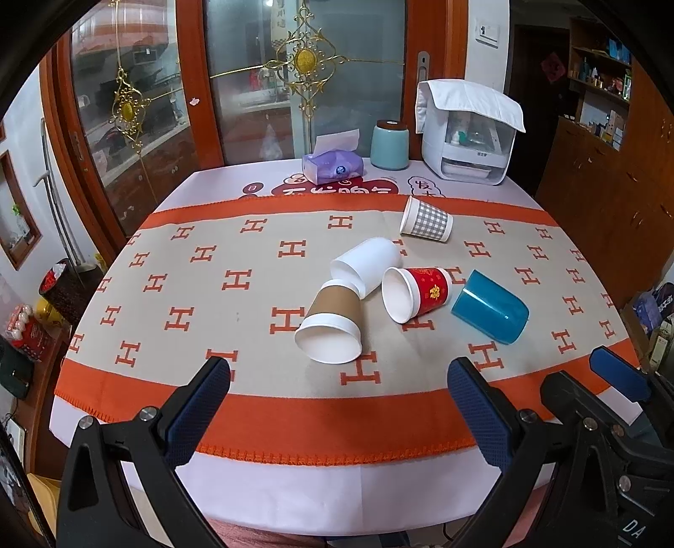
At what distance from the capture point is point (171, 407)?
7.0 centimetres

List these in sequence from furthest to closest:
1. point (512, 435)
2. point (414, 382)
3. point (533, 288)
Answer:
point (533, 288), point (414, 382), point (512, 435)

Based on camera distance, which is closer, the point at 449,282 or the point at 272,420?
the point at 272,420

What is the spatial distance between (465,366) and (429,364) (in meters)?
0.214

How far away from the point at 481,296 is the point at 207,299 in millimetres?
389

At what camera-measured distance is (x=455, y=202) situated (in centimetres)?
55.4

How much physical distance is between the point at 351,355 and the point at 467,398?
0.209 m

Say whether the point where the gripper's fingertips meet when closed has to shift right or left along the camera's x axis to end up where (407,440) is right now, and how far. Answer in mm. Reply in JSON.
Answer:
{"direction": "right", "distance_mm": 76}

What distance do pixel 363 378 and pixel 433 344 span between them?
102mm

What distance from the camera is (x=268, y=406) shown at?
0.855 ft

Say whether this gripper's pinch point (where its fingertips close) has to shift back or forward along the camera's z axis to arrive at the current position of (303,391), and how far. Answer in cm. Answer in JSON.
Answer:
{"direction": "forward", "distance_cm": 14.3}

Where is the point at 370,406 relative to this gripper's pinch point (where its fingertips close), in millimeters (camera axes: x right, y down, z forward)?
(38, 97, 130)

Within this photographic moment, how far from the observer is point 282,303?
360 mm

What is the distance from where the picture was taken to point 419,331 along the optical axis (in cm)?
32.5

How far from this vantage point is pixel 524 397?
0.808ft

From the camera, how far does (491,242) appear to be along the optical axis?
0.454 m

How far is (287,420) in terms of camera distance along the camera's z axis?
0.250 metres

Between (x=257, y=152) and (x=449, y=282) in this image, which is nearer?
(x=449, y=282)

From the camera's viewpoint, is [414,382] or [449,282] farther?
[449,282]

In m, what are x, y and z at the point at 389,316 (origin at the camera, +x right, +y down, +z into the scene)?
(0.072, 0.041, 0.343)

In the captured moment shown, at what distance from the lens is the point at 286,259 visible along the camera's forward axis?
0.420 meters

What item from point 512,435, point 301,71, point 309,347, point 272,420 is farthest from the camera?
point 301,71

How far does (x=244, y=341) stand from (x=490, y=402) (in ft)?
0.984

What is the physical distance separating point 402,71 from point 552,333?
0.783 m

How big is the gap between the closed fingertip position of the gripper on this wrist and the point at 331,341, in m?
0.183

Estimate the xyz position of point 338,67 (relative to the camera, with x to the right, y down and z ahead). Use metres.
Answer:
(0.007, -0.640, 0.558)

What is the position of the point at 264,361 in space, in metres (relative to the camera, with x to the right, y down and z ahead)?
(-0.086, 0.092, 0.298)
